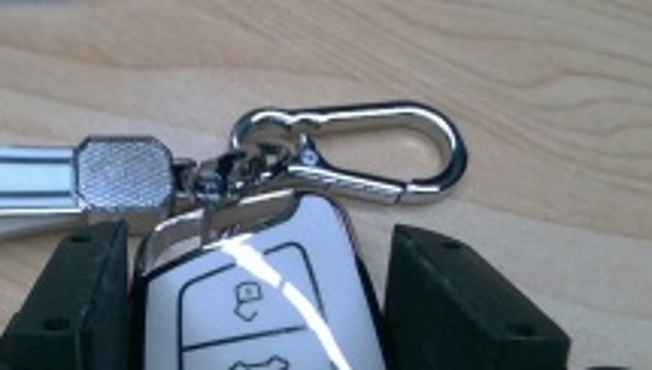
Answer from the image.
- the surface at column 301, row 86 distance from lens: 144 millimeters
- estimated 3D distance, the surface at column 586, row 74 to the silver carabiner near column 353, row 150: 56 millimeters
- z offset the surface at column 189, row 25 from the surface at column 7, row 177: 41 millimeters
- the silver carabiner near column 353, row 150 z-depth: 137 millimeters
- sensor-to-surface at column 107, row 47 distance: 142 millimeters
